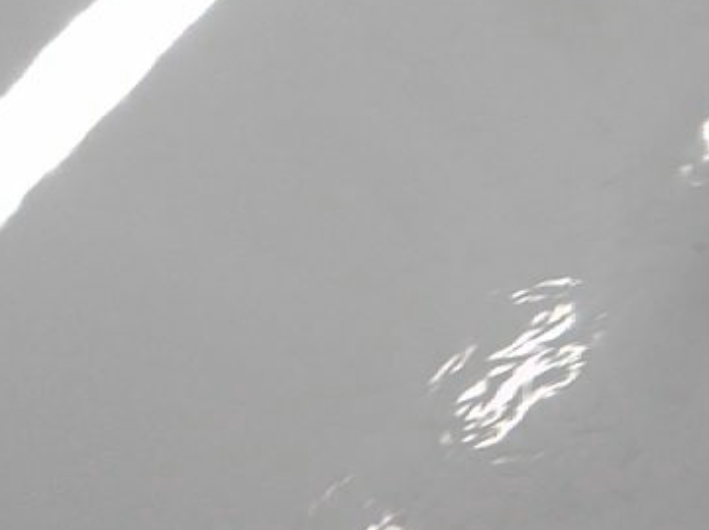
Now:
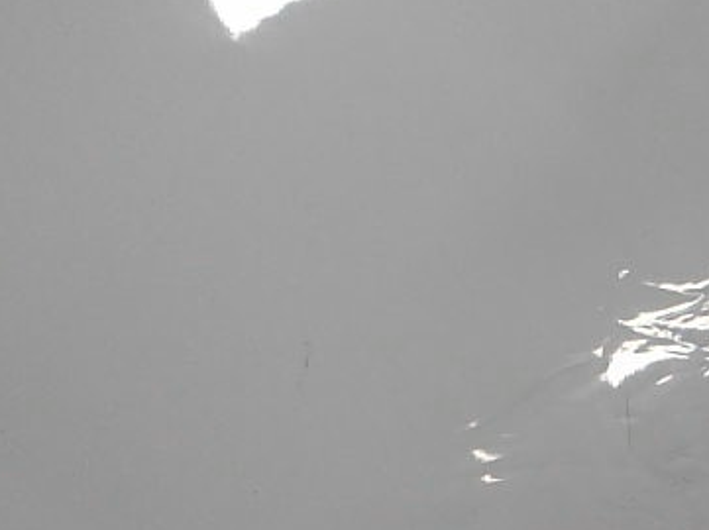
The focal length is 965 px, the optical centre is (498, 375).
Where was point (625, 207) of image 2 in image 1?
[342, 322]
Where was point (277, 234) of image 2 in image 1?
[5, 447]
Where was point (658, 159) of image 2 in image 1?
[360, 270]
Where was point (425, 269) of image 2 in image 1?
[165, 437]
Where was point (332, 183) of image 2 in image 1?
[49, 381]
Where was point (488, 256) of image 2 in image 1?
[224, 405]
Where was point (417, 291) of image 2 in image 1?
[163, 460]
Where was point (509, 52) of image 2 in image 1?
[190, 210]
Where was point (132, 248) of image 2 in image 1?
out of view
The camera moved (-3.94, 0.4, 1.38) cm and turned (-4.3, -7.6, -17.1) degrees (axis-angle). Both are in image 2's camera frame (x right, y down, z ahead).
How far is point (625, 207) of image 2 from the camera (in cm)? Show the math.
In image 1: (342, 322)
Lens distortion: small
Without the rotation = (342, 322) rotated by (4.3, 7.6, 17.1) degrees = (502, 226)
Shift in x = 502 - 625 = -123 px
Pixels from centre = 502 - 498 = 4 px
Depth = (focal length · move right - pixels from centre · move ahead) / shift = (965 · (-3.94) - 4 · 1.38) / (-123) = (-3802.1 - 5.52) / (-123) = -3807.62 / (-123) = 31.0 cm
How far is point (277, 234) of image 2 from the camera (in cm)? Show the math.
In image 1: (5, 447)
Lens distortion: small
Without the rotation = (5, 447) rotated by (4.3, 7.6, 17.1) degrees = (165, 252)
Shift in x = 165 - 277 = -112 px
Pixels from centre = 165 - 498 = -333 px
Depth = (focal length · move right - pixels from centre · move ahead) / shift = (965 · (-3.94) - (-333) · 1.38) / (-112) = (-3802.1 - (-459.54)) / (-112) = -3342.56 / (-112) = 29.8 cm
